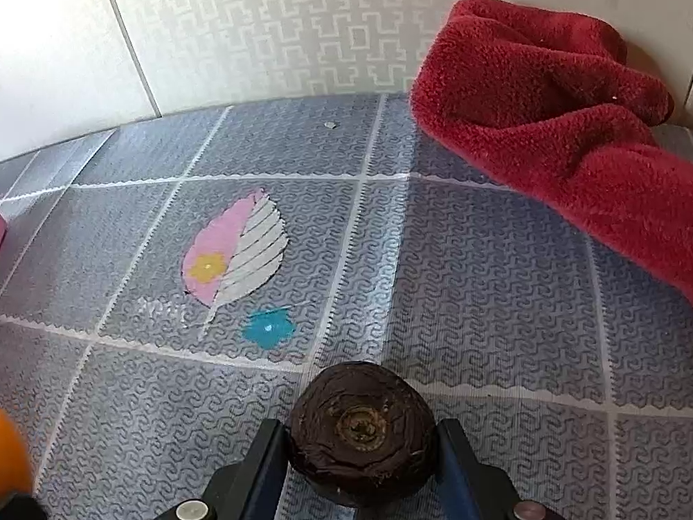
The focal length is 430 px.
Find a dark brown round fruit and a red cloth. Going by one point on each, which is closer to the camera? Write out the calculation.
Dark brown round fruit: pixel (362, 431), depth ≈ 11.0 cm
Red cloth: pixel (532, 93), depth ≈ 13.7 cm
Depths: 11.0 < 13.7
Answer: dark brown round fruit
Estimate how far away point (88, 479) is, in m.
0.128
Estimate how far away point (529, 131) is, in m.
0.137
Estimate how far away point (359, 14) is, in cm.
20.5
